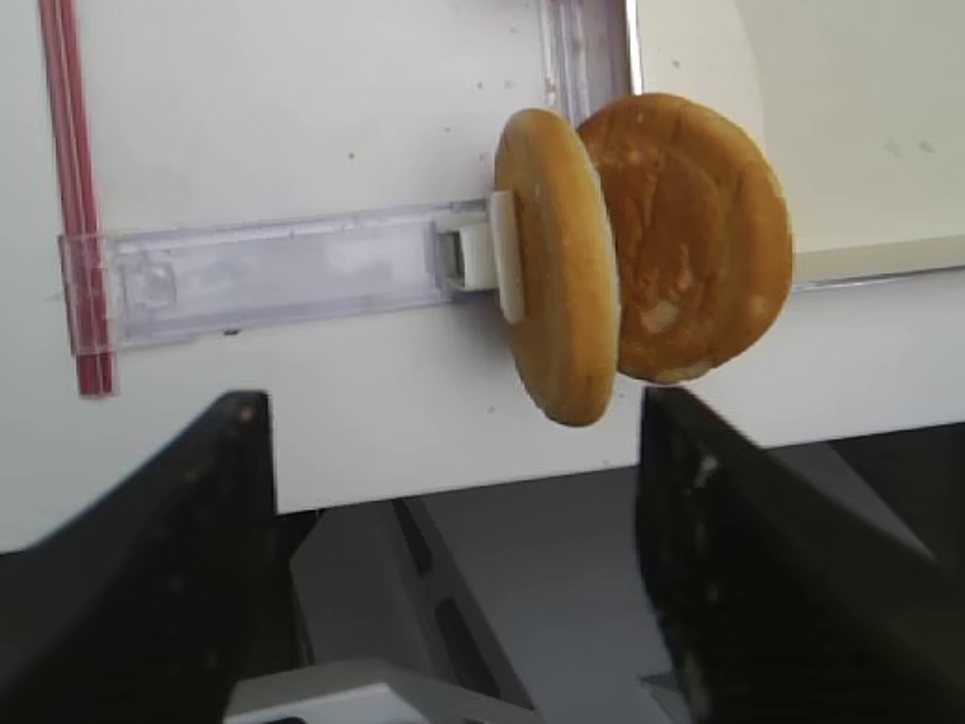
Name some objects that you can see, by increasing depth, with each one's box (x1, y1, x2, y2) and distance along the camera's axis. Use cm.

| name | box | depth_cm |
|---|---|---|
| brown toy bun | [495, 110, 619, 426] | 23.2 |
| brown toy bun | [580, 95, 794, 383] | 25.7 |
| clear plastic holder | [61, 201, 487, 355] | 30.2 |

